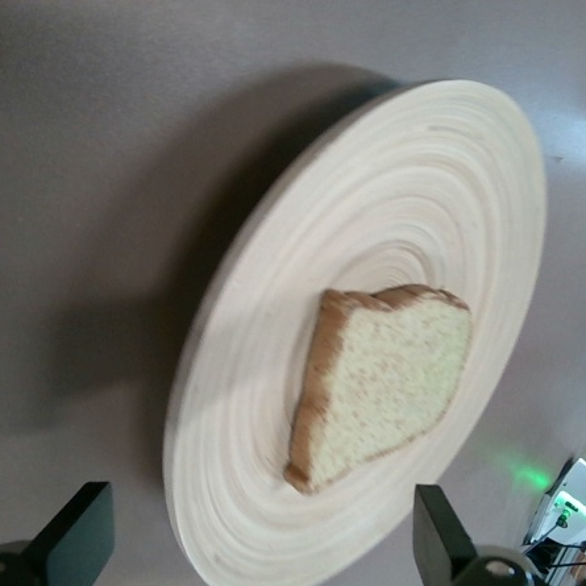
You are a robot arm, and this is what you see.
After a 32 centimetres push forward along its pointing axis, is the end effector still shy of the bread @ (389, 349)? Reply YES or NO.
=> NO.
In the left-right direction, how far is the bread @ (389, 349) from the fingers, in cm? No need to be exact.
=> right: 6
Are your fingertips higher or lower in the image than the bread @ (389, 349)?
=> Lower.
